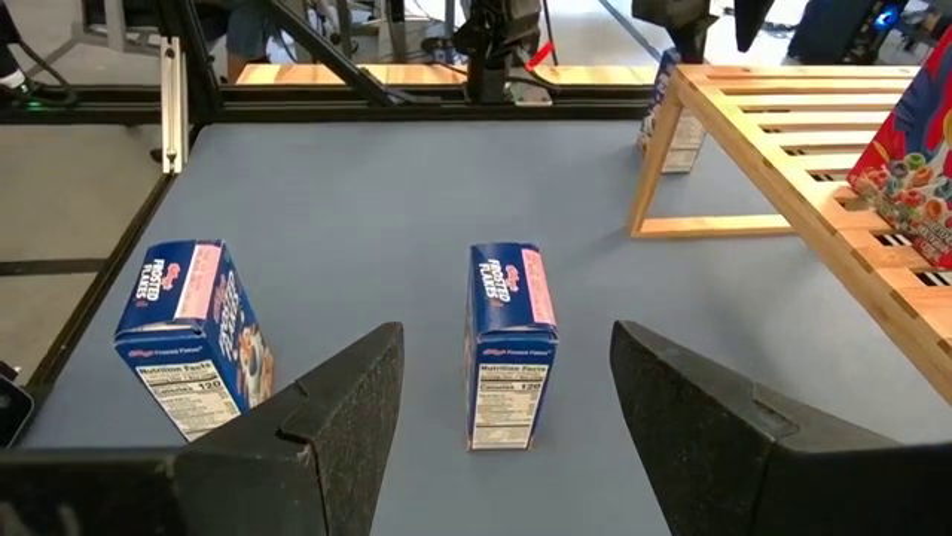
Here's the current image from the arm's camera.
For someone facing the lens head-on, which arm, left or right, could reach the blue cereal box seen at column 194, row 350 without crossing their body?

right

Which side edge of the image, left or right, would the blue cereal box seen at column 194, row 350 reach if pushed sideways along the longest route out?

right

